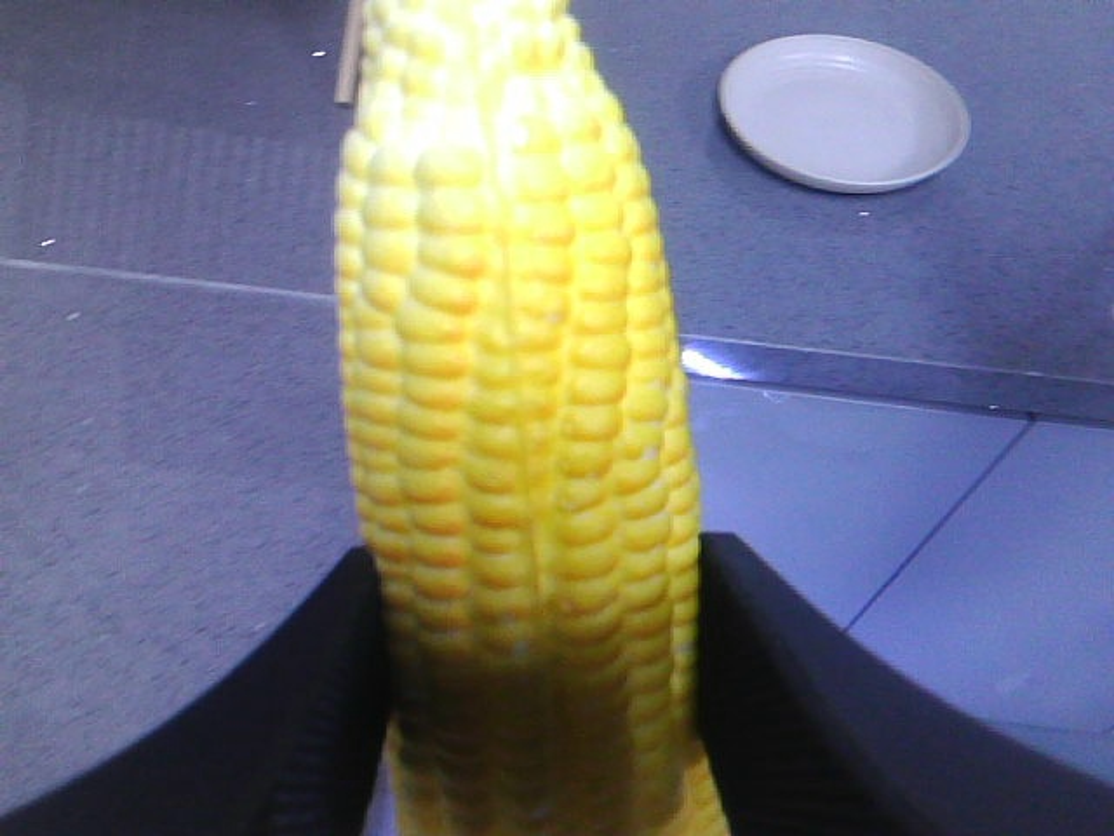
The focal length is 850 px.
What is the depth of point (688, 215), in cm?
68.9
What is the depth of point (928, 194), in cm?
72.8
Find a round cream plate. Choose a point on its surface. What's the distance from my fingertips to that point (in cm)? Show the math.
Where the fingertips would meet: at (542, 594), depth ≈ 12.0 cm
Round cream plate: at (845, 114), depth ≈ 75.6 cm
Ahead = object depth - fingertip depth = 75.6 - 12.0 = 63.6 cm
Right of the fingertips ≈ 26.6 cm
Down from the fingertips ≈ -26.4 cm
Straight-line distance = √(ahead² + right² + down²) = √(63.6² + 26.6² + (-26.4)²) = 73.8 cm
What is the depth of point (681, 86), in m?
0.780
